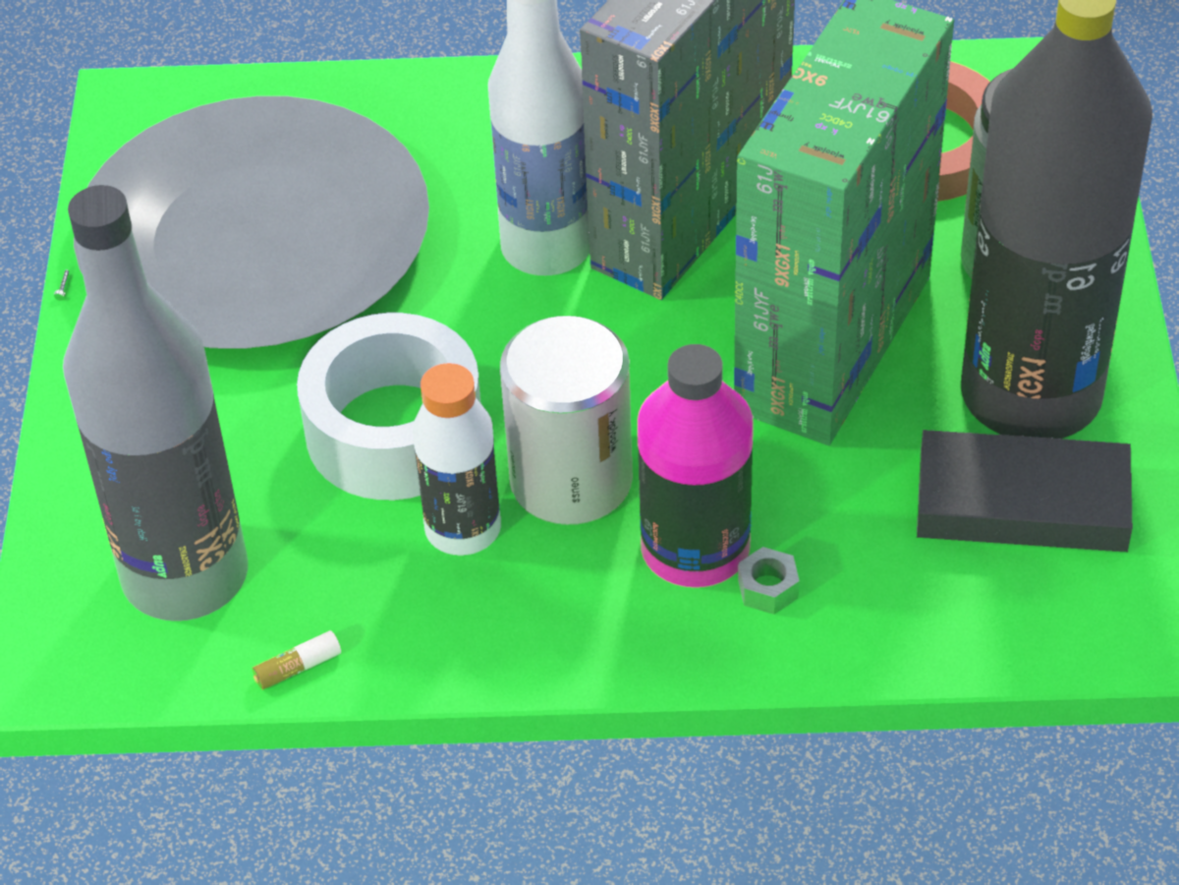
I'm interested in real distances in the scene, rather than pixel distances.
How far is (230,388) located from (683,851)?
914 millimetres

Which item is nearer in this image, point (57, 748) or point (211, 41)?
point (57, 748)

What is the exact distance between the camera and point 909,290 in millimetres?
1684

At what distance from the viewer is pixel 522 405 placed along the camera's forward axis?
152.8 centimetres

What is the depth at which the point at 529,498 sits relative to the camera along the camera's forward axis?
159.2cm

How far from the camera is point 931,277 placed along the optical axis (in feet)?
5.654

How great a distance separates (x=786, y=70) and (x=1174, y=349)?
46.88 inches

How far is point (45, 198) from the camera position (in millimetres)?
3013

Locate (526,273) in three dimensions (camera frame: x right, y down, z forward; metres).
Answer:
(-0.041, -0.109, 1.737)

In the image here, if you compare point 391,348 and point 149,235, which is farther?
point 149,235

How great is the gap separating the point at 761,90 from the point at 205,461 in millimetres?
461

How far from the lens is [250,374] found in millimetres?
1688

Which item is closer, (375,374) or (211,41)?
(375,374)

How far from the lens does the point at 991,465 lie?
1.590 meters

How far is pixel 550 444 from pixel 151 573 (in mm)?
239

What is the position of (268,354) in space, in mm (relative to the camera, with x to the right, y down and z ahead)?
(-203, -56, 1698)

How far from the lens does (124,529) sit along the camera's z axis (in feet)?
4.945
